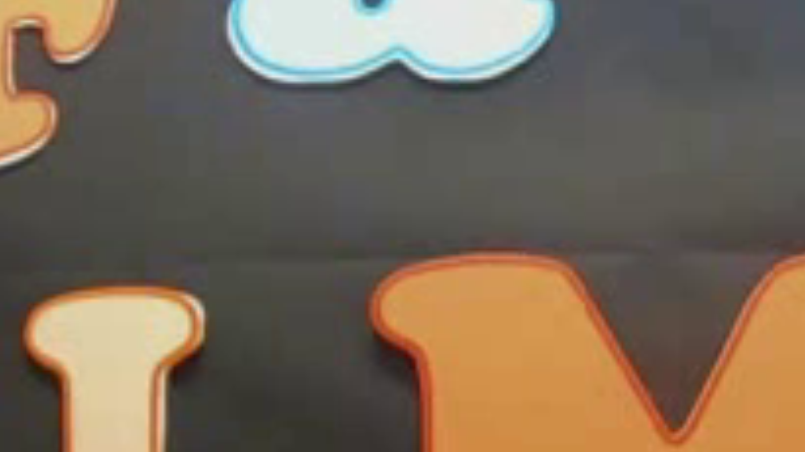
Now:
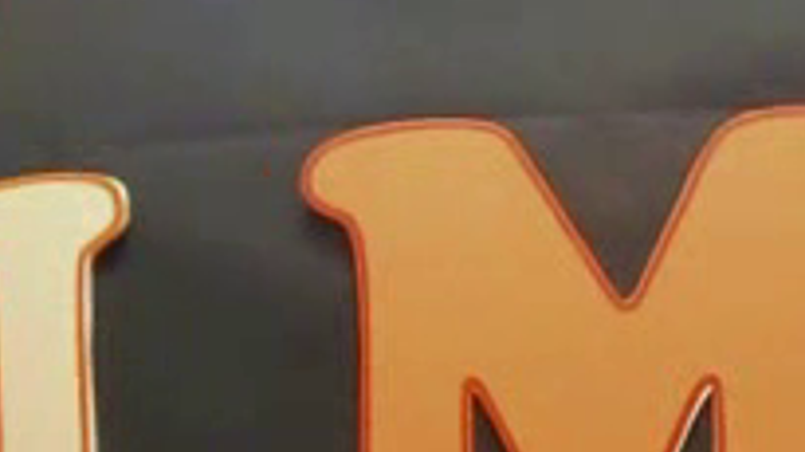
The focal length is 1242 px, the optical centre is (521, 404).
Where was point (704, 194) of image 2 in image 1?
[754, 335]
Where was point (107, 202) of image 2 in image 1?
[183, 319]
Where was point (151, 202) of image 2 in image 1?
[225, 320]
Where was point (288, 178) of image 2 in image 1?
[358, 305]
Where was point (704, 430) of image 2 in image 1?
out of view
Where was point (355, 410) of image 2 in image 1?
out of view
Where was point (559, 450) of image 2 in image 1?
out of view
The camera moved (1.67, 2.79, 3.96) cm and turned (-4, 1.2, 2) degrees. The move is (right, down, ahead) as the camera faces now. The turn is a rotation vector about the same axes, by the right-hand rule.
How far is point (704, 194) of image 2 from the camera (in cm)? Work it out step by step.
Match in image 1: (754, 335)
Lens distortion: too large to triangulate
Depth by eye: about 64.7 cm
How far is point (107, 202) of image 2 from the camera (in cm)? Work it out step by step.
Match in image 1: (183, 319)
Lens distortion: too large to triangulate
Depth by eye: about 67.2 cm
